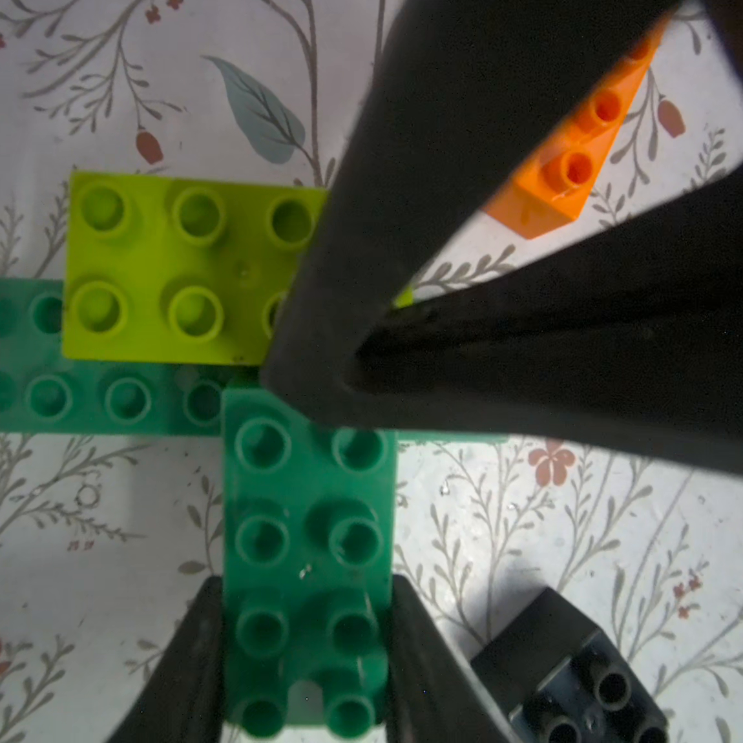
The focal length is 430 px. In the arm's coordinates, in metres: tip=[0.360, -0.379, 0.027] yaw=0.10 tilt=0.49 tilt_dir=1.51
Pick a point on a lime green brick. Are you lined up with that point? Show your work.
Lime green brick: at (185, 269)
Where the gripper would land: (312, 596)
Gap right in the picture ≈ -0.024 m
Gap up in the picture ≈ 0.065 m
Picture right, in the arm's axes = (cos(yaw), sin(yaw)) = (cos(0.10), sin(0.10)) = (0.995, 0.100)
Picture up, in the arm's axes = (-sin(yaw), cos(yaw)) = (-0.100, 0.995)
Move = gap right · picture right + gap up · picture up = -0.024 · (0.995, 0.100) + 0.065 · (-0.100, 0.995) = (-0.030, 0.062) m
Target = tip + move = (0.360, -0.379) + (-0.030, 0.062) = (0.330, -0.317) m
Length of the move = √((-0.030)² + 0.062²) = 0.069 m
Lined up (within 0.02 m)? 0.069 ≥ 0.02, so no
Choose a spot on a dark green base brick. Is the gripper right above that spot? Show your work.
Dark green base brick: at (37, 370)
Where the gripper would land: (312, 596)
Gap right in the picture ≈ -0.061 m
Gap up in the picture ≈ 0.047 m
Picture right, in the arm's axes = (cos(yaw), sin(yaw)) = (cos(0.10), sin(0.10)) = (0.995, 0.100)
Picture up, in the arm's axes = (-sin(yaw), cos(yaw)) = (-0.100, 0.995)
Move = gap right · picture right + gap up · picture up = -0.061 · (0.995, 0.100) + 0.047 · (-0.100, 0.995) = (-0.065, 0.041) m
Target = tip + move = (0.360, -0.379) + (-0.065, 0.041) = (0.295, -0.338) m
Length of the move = √((-0.065)² + 0.041²) = 0.077 m
Lined up (within 0.02 m)? 0.077 ≥ 0.02, so no
